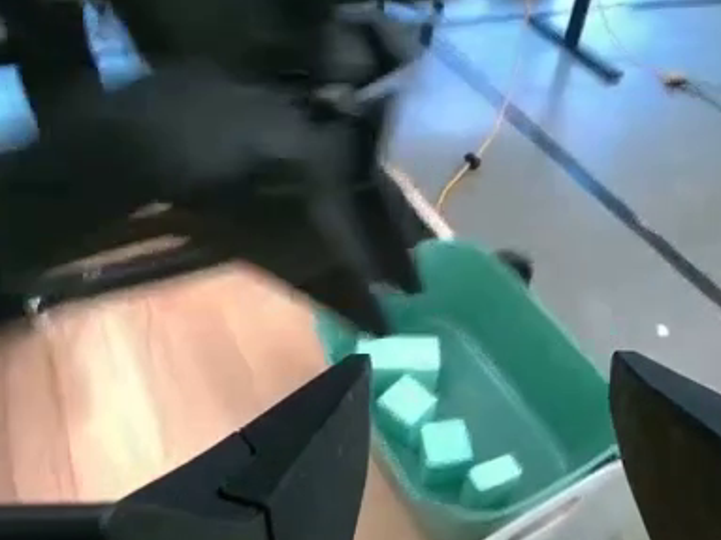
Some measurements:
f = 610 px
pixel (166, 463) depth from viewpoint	413 mm
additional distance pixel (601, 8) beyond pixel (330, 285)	3382 mm
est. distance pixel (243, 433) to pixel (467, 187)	2138 mm
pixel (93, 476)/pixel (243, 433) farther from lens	Pixel (93, 476)
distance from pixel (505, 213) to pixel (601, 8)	2322 mm
